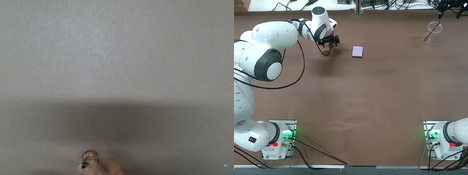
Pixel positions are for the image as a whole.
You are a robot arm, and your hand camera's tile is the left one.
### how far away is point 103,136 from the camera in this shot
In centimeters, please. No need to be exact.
19 cm

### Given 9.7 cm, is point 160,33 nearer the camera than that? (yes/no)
No

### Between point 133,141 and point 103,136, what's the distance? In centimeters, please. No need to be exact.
2 cm

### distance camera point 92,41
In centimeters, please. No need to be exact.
19 cm

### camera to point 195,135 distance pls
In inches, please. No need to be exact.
8 in

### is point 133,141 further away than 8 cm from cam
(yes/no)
Yes

